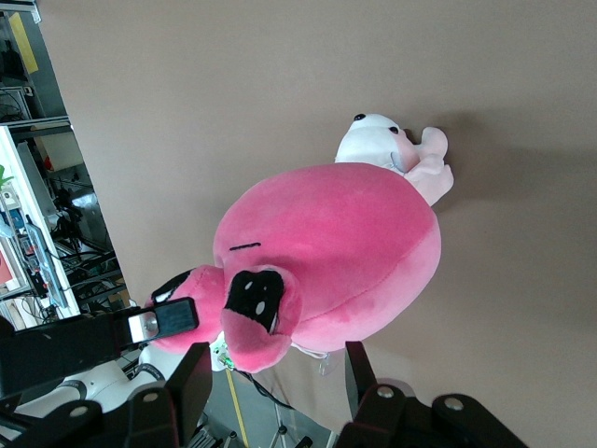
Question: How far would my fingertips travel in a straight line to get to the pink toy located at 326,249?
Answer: About 7.8 centimetres.

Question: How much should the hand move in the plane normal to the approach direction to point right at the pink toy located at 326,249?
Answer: 2.7 centimetres to the right, then 3.8 centimetres up.

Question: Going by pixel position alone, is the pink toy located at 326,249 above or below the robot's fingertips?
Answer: Above.

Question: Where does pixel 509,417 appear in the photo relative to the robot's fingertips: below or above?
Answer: Below.

